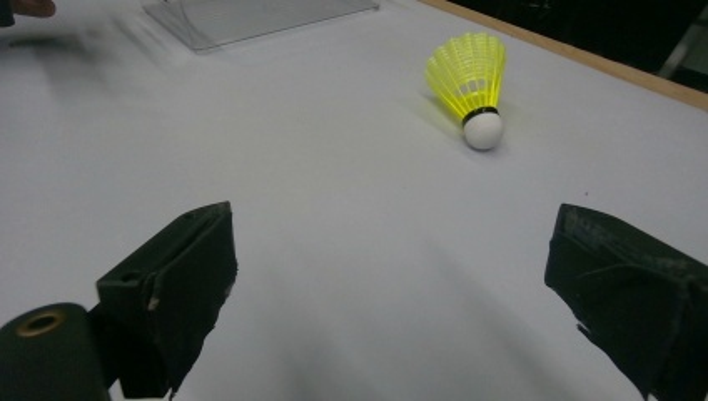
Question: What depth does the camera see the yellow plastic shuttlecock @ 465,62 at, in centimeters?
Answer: 26.6 cm, roughly.

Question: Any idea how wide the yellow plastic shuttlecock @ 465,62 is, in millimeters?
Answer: It measures about 51 mm.

